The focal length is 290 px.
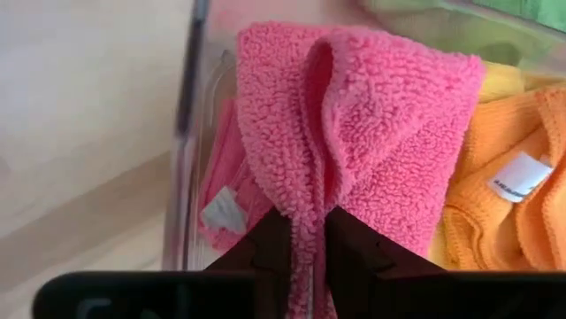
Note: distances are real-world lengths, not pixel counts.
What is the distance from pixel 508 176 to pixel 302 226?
0.309ft

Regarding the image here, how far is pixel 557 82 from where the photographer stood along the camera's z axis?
12.3 centimetres

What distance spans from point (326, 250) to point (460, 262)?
79 mm

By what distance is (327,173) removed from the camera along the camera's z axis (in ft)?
0.30

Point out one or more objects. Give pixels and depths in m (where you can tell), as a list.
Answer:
- pink towel (354, 133): 0.092 m
- clear tray (190, 116)

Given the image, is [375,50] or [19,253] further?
[19,253]

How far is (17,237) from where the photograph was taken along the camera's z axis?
13.1 centimetres

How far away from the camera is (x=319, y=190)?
0.09m

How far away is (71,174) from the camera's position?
134 mm

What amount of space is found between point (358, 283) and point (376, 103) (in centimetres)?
5.2

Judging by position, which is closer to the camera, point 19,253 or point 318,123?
point 318,123

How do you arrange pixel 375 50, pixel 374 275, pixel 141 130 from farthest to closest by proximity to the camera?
pixel 141 130 > pixel 375 50 > pixel 374 275

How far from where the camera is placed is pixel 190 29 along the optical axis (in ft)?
0.46

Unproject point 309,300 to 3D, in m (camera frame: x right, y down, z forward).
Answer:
(0.009, 0.040, 0.082)

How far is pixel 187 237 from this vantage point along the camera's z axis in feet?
0.52

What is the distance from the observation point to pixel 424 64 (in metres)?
0.09

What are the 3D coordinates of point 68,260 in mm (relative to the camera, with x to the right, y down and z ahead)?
(-104, 49, 140)
